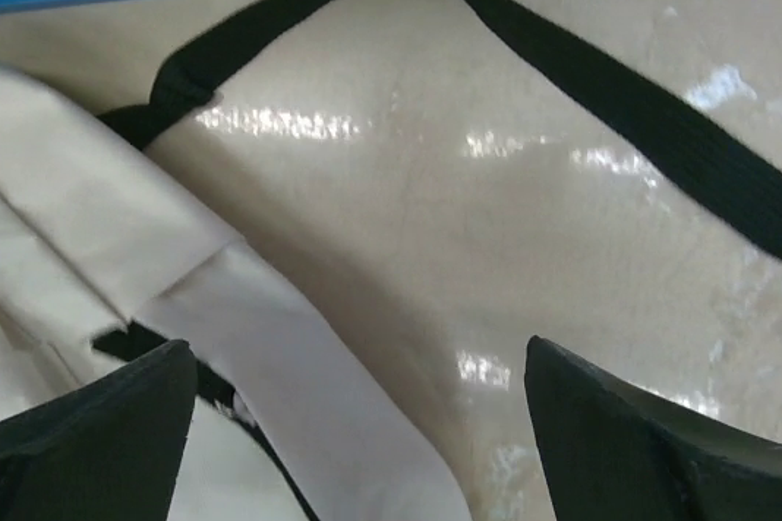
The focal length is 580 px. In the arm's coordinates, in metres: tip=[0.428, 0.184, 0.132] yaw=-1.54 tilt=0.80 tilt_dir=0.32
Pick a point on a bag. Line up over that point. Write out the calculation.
Bag: pixel (295, 406)
Going straight down, the gripper lands at: (433, 293)
Error right in the image ≈ -0.032 m
Error up in the image ≈ -0.027 m
Image right, in the arm's axes = (cos(yaw), sin(yaw)) = (cos(-1.54), sin(-1.54)) = (0.031, -1.000)
Image up, in the arm's axes = (-sin(yaw), cos(yaw)) = (1.000, 0.031)
Move = error right × image right + error up × image up = -0.032 × (0.031, -1.000) + (-0.027) × (1.000, 0.031) = (-0.028, 0.031) m
Goal = tip + move = (0.428, 0.184) + (-0.028, 0.031) = (0.400, 0.215) m
Distance to move = √((-0.028)² + 0.031²) = 0.042 m
Lined up to begin with (within 0.02 m)? 0.042 ≥ 0.02, so no
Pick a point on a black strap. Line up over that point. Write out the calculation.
Black strap: pixel (587, 98)
Going straight down, the gripper lands at: (433, 293)
Error right in the image ≈ 0.062 m
Error up in the image ≈ 0.081 m
Image right, in the arm's axes = (cos(yaw), sin(yaw)) = (cos(-1.54), sin(-1.54)) = (0.031, -1.000)
Image up, in the arm's axes = (-sin(yaw), cos(yaw)) = (1.000, 0.031)
Move = error right × image right + error up × image up = 0.062 × (0.031, -1.000) + 0.081 × (1.000, 0.031) = (0.083, -0.059) m
Goal = tip + move = (0.428, 0.184) + (0.083, -0.059) = (0.511, 0.125) m
Distance to move = √(0.083² + (-0.059)²) = 0.102 m
Lined up to begin with (within 0.02 m)? 0.102 ≥ 0.02, so no
